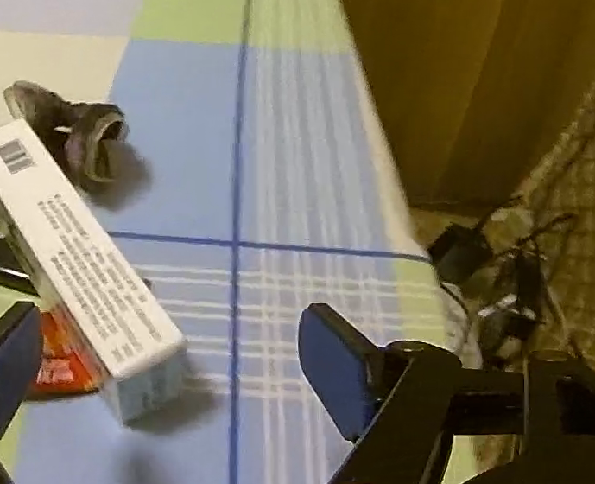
How far does the camera sit from the surface at column 579, row 425, in millimeters? Leave out the unit. 84
By what amount is the surface at column 594, row 98 deeper than the surface at column 316, row 31, in millimeters? Leave out the unit. 287
is the surface at column 409, row 371 nearer to camera compared to the surface at column 31, row 160 Yes
Guess how far the red snack packet near column 60, row 361 is from the lens. In millimeters, please. Leave out the unit. 229
i need the depth for the long white box near column 84, row 264
In millimeters, please. Leave out the unit. 214
Tell me how far into the scene the surface at column 164, row 420 sits, measured from the camera. In millimeters, please. Leave out the unit. 230
Range to the surface at column 207, row 306, in millimeters? Leave out the unit. 269
